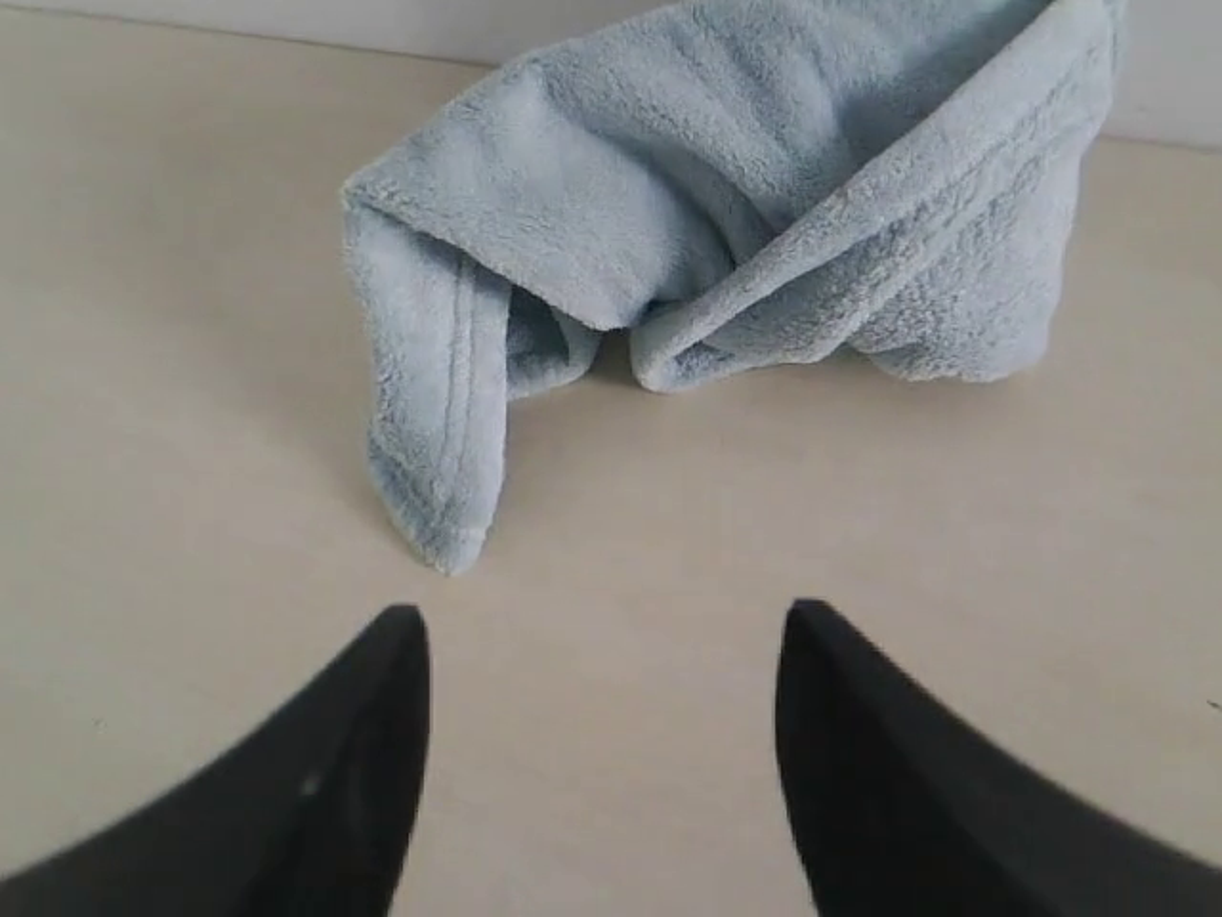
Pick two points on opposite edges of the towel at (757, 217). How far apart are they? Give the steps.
Actual size ≈ 25.7 cm
Opposite edges: (375, 354), (1112, 91)
Apparent size = √((1112 − 375)² + (354 − 91)²) = 783 px
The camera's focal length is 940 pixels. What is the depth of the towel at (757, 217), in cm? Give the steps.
Depth = focal length × actual size / apparent size = 940 × 25.7 / 783 = 30.9 cm
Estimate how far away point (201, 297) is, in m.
0.438
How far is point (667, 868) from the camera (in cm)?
27.3
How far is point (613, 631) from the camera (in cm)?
31.5
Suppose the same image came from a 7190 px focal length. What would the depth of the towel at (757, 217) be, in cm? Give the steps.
Depth = focal length × actual size / apparent size = 7190 × 25.7 / 783 = 236.0 cm
